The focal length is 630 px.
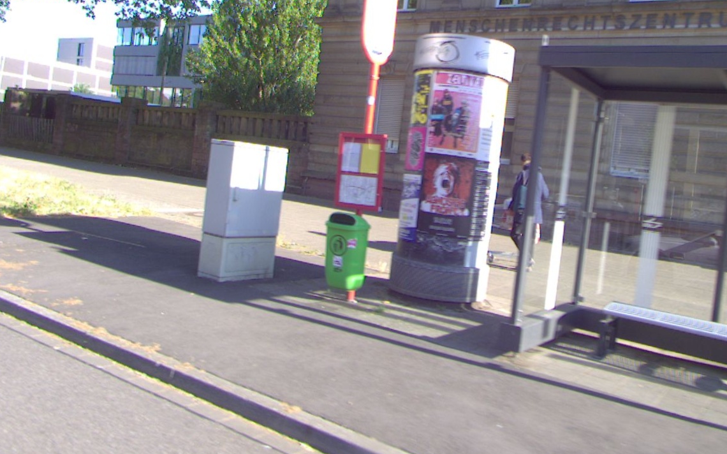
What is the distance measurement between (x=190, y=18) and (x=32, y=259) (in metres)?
17.6

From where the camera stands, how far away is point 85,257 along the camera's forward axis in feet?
25.4

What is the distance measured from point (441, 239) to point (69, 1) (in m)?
22.9

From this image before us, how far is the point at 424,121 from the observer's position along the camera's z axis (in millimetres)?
6694

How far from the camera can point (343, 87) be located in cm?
1850

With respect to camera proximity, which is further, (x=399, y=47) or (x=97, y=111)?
(x=97, y=111)

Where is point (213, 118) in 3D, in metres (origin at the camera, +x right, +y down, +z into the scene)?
(-5.09, -3.61, 22.22)

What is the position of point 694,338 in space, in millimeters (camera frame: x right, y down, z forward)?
(2924, 953, 5340)

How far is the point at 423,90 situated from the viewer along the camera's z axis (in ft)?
21.9

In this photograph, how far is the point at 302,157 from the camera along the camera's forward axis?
19.6m

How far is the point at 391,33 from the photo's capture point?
649cm

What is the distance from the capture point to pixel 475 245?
22.1ft

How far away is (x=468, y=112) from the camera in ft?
21.3

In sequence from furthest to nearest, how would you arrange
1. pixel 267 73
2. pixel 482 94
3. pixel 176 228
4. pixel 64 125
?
pixel 267 73 > pixel 64 125 > pixel 176 228 > pixel 482 94

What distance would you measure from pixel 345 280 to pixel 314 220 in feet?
25.3

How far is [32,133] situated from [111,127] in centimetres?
601

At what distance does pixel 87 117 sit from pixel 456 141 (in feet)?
80.5

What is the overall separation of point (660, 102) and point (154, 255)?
6.19m

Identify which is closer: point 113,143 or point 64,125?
point 113,143

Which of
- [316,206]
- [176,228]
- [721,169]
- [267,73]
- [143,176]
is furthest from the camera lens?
[267,73]

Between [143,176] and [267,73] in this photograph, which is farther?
[267,73]

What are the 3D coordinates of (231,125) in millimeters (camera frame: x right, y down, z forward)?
(-4441, -3333, 21846)

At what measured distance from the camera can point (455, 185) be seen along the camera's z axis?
656 centimetres
